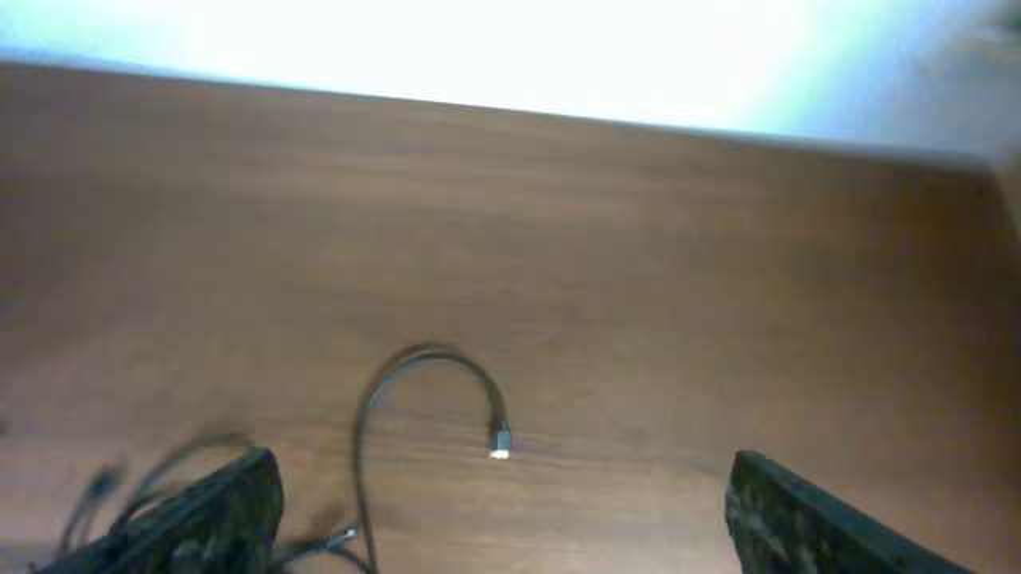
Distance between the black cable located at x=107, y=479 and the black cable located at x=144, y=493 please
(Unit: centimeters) 3.5 centimeters.
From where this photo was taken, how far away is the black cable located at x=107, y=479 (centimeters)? 45.0 centimeters.
